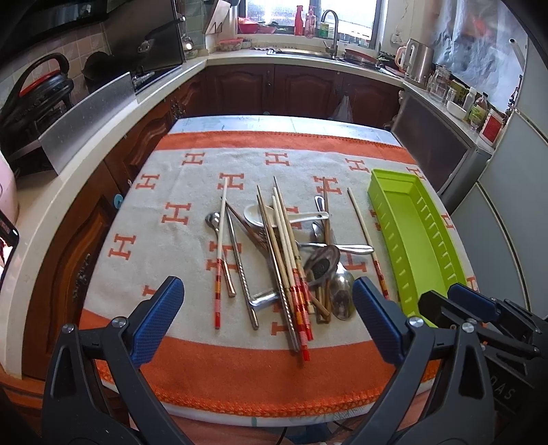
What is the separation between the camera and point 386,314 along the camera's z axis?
0.239 feet

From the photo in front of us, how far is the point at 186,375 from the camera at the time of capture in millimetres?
172

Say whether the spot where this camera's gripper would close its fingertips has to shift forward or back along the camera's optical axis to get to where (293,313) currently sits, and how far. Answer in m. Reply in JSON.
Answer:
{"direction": "forward", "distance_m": 0.085}

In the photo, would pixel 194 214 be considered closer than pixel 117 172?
Yes

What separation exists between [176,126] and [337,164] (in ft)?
1.45

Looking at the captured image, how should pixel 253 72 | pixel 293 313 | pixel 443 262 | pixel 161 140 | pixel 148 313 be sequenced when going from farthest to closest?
pixel 253 72 > pixel 161 140 > pixel 443 262 > pixel 293 313 > pixel 148 313

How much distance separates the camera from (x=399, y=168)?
1.398 ft

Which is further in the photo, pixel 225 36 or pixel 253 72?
pixel 225 36

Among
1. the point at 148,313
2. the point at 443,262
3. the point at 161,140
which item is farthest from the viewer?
the point at 161,140

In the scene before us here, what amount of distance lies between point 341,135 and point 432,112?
629mm

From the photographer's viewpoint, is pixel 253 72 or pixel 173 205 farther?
pixel 253 72

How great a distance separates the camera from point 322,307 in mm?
222

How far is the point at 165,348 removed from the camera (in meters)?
0.19

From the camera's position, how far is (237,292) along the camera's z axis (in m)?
0.24

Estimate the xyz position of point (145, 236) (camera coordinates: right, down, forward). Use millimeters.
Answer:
(-193, 33, 287)

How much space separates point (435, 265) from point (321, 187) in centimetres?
25.0

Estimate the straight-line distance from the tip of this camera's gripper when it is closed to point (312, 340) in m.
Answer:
0.14

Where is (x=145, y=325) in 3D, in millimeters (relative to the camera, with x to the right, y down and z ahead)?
(-52, 46, 68)

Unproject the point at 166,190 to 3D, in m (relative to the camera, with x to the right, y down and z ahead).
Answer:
(-0.187, -0.045, 0.351)

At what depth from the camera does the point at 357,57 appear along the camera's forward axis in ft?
3.03

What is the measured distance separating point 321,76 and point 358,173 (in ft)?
2.61

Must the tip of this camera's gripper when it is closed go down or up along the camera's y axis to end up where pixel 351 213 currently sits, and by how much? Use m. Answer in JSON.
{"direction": "up", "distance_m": 0.037}

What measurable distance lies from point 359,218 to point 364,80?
0.98 meters

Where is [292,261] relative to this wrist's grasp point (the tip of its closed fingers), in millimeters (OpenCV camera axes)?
(30, 22, 124)

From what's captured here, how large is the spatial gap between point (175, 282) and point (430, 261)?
0.36 m

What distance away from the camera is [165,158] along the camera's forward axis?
0.41 meters

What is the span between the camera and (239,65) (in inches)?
33.58
